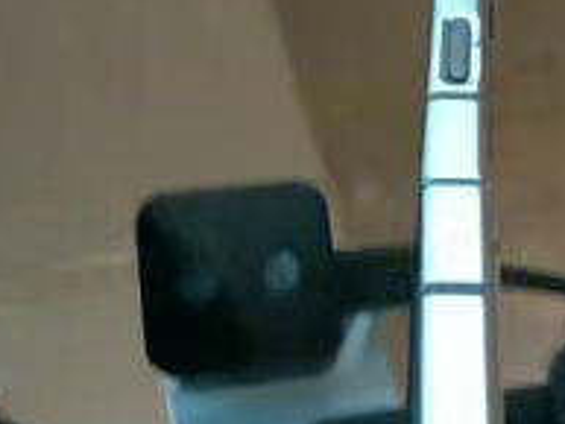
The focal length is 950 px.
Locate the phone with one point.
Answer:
[458,317]

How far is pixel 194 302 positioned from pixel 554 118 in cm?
33.1

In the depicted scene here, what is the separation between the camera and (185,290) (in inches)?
8.36

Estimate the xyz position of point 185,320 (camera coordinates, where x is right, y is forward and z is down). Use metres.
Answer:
(-0.019, 0.211, 0.023)

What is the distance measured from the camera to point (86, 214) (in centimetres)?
86.4

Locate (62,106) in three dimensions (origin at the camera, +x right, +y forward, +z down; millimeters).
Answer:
(-179, 864, -88)

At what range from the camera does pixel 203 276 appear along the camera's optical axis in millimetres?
213

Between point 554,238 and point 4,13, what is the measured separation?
53.6cm

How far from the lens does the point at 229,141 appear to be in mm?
887

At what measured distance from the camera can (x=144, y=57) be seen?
0.88 meters

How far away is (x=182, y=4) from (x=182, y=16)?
0.01 m

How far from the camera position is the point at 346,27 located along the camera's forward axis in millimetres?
738

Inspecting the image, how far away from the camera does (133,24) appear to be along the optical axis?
2.876ft

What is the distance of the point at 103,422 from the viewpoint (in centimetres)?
85.8

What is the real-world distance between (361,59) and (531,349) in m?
0.27
